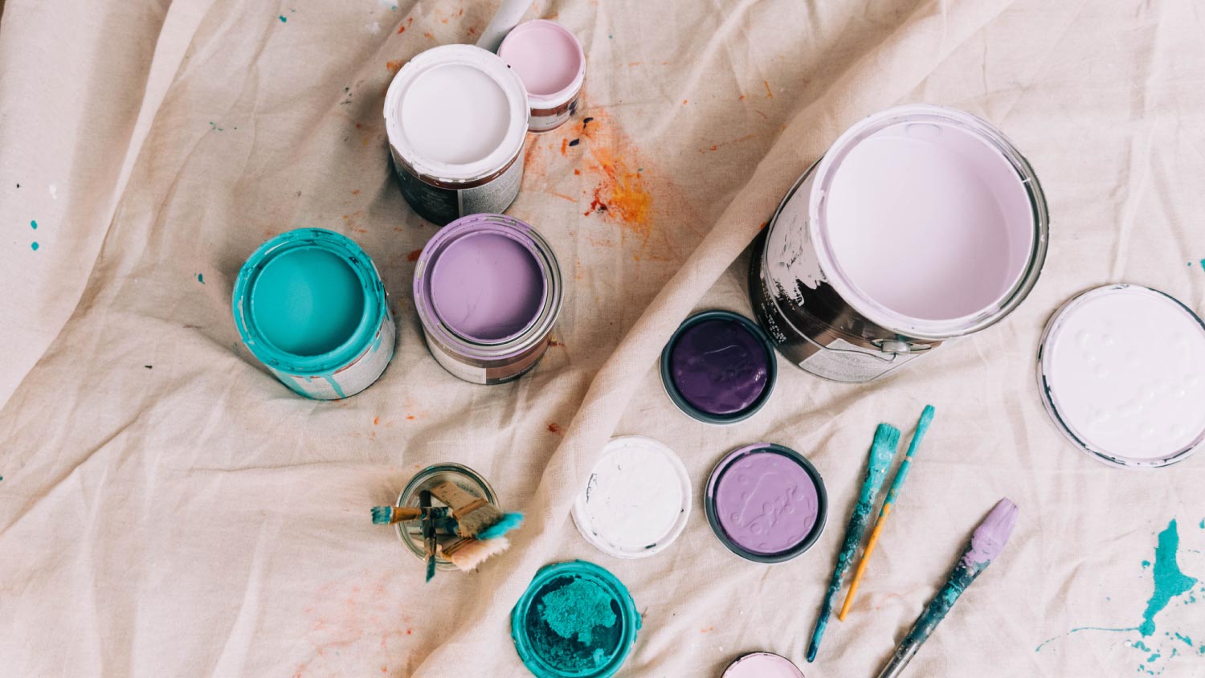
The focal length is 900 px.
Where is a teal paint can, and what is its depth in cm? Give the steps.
Pixel: (315, 313)
Edges: (265, 243), (366, 386)
Apparent span = √((366 − 265)² + (386 − 243)²) = 175 px
True span ≈ 12.5 cm
Distance from the camera = focal length × true span / apparent span = 900 × 12.5 / 175 = 64.3 cm
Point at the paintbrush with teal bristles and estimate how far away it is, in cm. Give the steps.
Pixel: (855, 523)
Edges: (807, 660), (892, 426)
Apparent span = √((892 − 807)² + (660 − 426)²) = 249 px
True span ≈ 20.1 cm
Distance from the camera = focal length × true span / apparent span = 900 × 20.1 / 249 = 72.7 cm
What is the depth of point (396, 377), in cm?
71.1
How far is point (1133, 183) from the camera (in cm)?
77.9
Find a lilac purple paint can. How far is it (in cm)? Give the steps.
Pixel: (487, 296)
Edges: (487, 214), (488, 383)
Apparent span = √((488 − 487)² + (383 − 214)²) = 169 px
True span ≈ 12.5 cm
Distance from the camera = focal length × true span / apparent span = 900 × 12.5 / 169 = 66.6 cm
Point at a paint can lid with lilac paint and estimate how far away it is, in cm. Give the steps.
Pixel: (766, 502)
Edges: (711, 472), (819, 533)
Apparent span = √((819 − 711)² + (533 − 472)²) = 124 px
True span ≈ 10.0 cm
Distance from the camera = focal length × true span / apparent span = 900 × 10.0 / 124 = 72.6 cm
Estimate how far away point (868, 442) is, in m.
0.737
